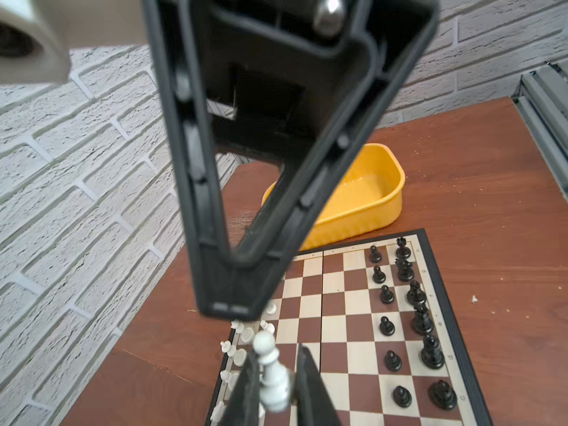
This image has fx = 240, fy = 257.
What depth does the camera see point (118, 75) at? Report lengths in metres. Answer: 0.555
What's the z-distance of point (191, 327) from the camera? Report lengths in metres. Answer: 0.424
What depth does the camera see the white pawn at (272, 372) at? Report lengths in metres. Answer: 0.077
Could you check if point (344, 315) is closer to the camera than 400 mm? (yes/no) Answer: Yes.
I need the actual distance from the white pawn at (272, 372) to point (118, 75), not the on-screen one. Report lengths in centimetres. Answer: 70.1
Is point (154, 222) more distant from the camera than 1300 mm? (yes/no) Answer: No.
